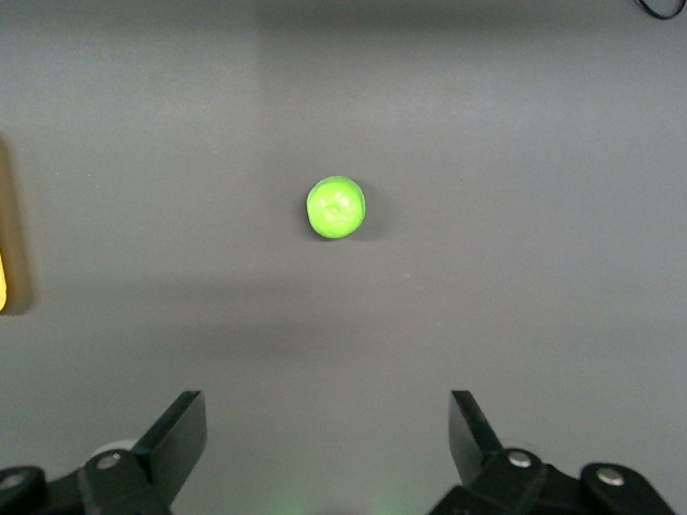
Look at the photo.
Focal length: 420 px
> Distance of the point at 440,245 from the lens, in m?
0.573 meters
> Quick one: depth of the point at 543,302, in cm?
58.9 centimeters
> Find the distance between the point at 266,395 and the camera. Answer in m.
0.629 meters
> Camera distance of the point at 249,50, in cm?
52.2 centimeters
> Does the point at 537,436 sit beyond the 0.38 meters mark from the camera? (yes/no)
Yes
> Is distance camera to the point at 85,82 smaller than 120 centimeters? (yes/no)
Yes
